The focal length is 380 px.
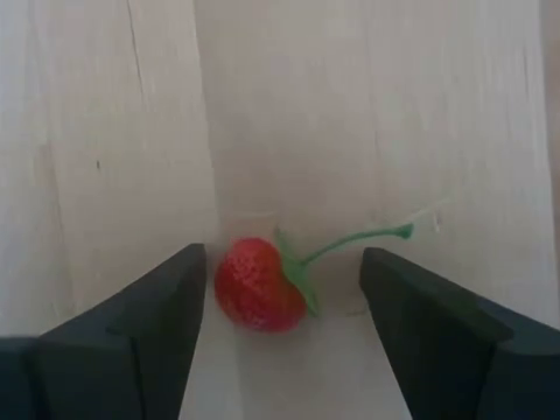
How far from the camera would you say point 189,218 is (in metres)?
0.106

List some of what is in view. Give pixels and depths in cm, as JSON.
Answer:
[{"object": "strawberry", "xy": [260, 284], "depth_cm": 10.2}]

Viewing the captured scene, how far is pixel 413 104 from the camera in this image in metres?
0.107

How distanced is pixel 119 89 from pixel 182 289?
6.3cm

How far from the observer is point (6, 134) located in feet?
0.338

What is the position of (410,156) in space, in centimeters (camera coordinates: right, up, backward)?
(3.6, 1.5, -10.7)

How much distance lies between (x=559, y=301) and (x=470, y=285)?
2.5 centimetres

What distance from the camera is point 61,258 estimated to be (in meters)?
0.105

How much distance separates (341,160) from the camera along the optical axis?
0.107m

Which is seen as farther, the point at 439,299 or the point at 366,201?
the point at 366,201

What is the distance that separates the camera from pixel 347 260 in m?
0.108

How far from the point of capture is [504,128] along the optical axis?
108 mm

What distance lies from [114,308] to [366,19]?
97 millimetres

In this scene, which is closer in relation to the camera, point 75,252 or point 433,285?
point 433,285

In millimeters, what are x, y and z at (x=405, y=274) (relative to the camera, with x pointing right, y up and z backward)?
(29, -15, -89)

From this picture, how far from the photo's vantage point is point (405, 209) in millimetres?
108

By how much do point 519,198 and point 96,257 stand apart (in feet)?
0.395
